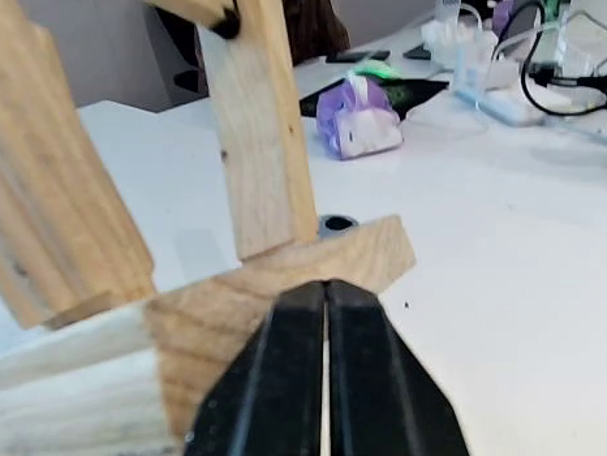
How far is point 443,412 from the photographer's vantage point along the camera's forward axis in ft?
0.195

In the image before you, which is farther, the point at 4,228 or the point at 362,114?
the point at 362,114

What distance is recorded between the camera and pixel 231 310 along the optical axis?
94 mm

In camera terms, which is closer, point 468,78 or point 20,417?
point 20,417

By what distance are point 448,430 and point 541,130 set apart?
60.3cm

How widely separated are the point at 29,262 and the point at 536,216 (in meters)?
0.401

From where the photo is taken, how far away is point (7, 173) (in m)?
0.099

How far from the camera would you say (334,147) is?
1.851 ft

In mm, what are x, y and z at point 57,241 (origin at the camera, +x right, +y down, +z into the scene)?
(-62, 4, 102)

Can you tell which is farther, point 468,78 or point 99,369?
point 468,78

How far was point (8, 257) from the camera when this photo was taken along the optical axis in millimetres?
101

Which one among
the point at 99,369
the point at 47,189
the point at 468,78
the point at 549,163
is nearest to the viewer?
the point at 99,369

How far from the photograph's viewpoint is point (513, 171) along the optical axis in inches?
18.20

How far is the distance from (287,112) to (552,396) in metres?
0.214

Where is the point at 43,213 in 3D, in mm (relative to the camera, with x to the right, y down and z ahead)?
(-65, -3, 102)

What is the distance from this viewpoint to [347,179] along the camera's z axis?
1.609 ft

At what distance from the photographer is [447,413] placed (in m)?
0.060

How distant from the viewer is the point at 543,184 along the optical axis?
430 millimetres

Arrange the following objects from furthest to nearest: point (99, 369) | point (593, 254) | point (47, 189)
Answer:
point (593, 254) → point (47, 189) → point (99, 369)

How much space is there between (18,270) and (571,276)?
0.344 meters

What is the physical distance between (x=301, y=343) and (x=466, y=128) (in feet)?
1.955

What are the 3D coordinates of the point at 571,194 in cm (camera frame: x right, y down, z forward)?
(27.4, -3.3, 40.5)

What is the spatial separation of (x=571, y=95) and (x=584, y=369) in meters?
0.527
